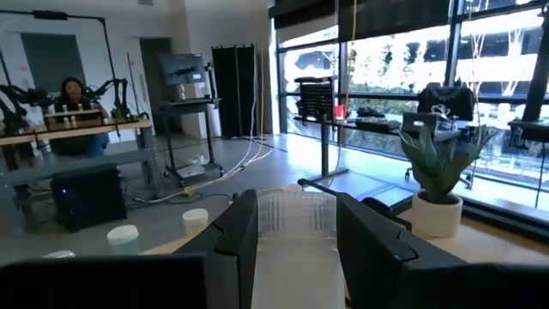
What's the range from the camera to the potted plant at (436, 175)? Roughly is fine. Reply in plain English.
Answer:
The potted plant at (436, 175) sits about 0.6 metres away.
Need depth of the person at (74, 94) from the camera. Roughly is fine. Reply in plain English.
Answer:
That's 2.9 metres.
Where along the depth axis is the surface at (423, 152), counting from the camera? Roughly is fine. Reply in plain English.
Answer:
Around 0.6 metres.
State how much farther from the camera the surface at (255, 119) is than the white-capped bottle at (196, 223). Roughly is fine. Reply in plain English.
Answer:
Around 4.9 metres, I think.
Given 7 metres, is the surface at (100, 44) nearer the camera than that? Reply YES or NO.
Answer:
YES
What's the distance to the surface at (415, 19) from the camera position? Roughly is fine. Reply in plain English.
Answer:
It's 3.2 metres away.
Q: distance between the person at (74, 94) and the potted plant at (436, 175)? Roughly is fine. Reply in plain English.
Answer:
~3.4 metres
